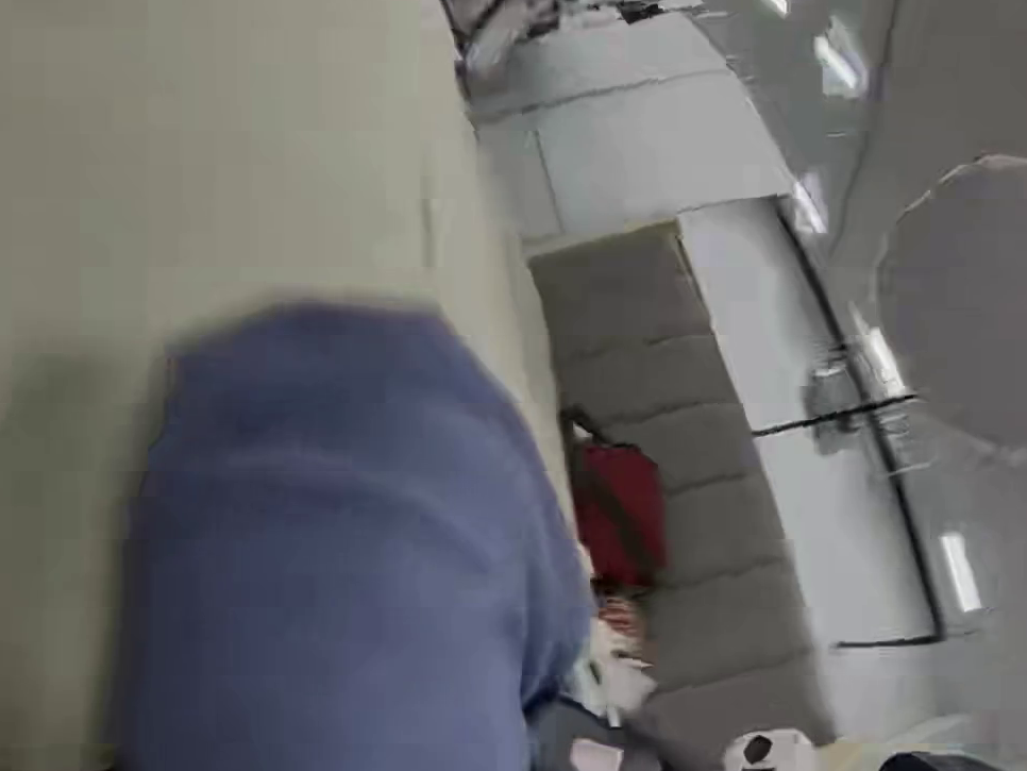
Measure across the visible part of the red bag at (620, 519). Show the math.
Actual size ≈ 24.9 cm
Endpoints: (609, 438), (631, 589)
Size in the image = √((631 − 609)² + (589 − 438)²) = 153 px
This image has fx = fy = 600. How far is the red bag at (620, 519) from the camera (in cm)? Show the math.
Distance from the camera = focal length × actual size ÷ size in the image = 600 × 24.9 ÷ 153 = 97.6 cm
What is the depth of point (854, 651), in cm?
537.1
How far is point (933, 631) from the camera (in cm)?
523.6
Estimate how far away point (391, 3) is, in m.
0.42
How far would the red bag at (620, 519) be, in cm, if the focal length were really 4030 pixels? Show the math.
Distance from the camera = focal length × actual size ÷ size in the image = 4030 × 24.9 ÷ 153 = 655.9 cm
